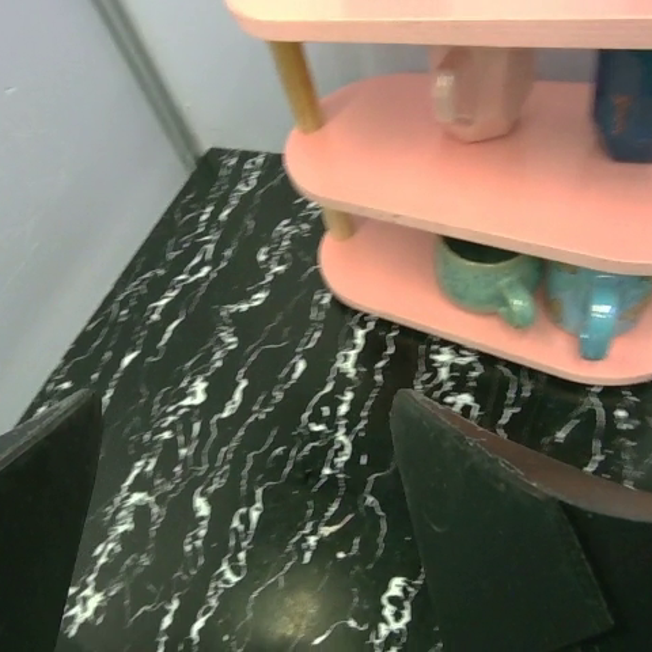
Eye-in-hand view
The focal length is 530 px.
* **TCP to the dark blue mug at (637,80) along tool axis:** 25.7 centimeters
